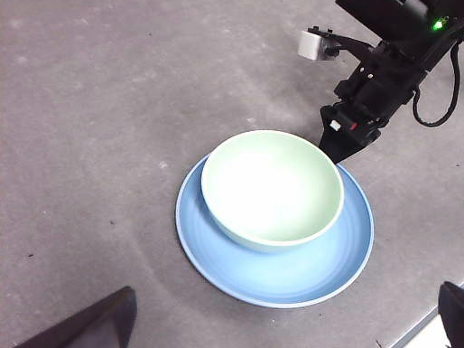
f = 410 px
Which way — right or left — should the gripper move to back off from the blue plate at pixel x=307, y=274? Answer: Left.
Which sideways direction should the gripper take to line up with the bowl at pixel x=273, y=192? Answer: Left.
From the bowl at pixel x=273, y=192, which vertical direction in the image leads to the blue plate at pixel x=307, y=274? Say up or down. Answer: Down.
